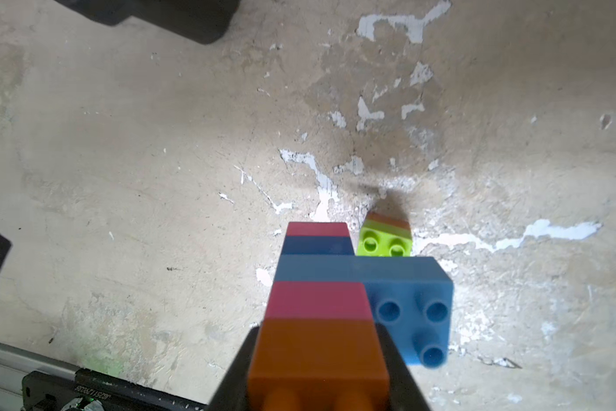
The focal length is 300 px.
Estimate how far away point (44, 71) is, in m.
0.294
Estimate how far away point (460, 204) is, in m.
0.205
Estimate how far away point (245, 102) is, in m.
0.240
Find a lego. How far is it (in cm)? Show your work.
Location: (316, 374)
Edges: (248, 378), (388, 378)
Span in the image = 388 - 248 = 140 px
Physical span ≈ 3.2 cm
Depth = focal length * physical span / span in the image = 300 * 3.2 / 140 = 6.9 cm
